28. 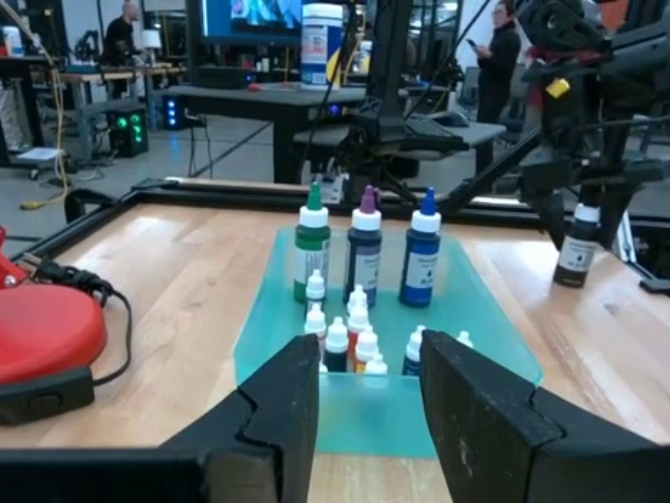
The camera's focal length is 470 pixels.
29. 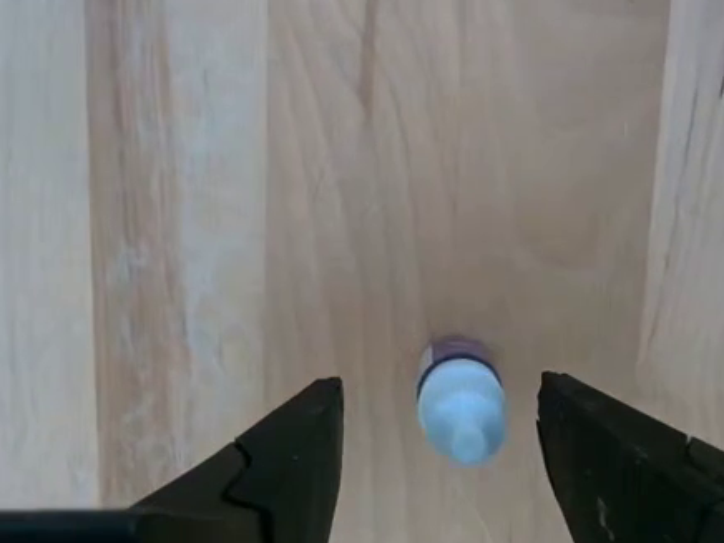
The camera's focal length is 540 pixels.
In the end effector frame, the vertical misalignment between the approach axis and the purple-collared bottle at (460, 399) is 0.4 cm down.
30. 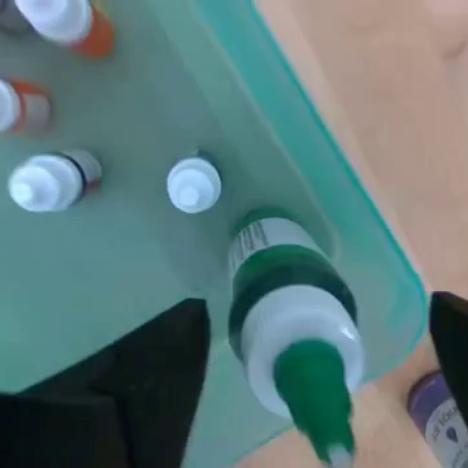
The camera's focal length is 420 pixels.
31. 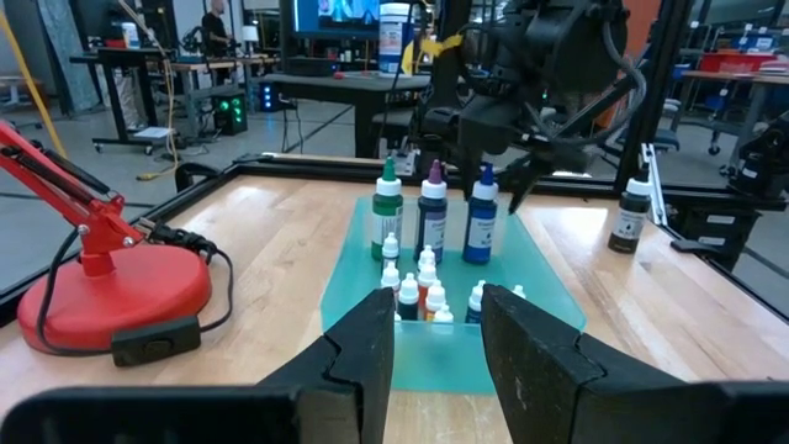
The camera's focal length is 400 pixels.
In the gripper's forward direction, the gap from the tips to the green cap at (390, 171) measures 34.1 cm.
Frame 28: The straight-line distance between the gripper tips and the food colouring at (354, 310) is 27.9 cm.
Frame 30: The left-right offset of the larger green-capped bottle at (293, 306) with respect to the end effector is 0.8 cm left.
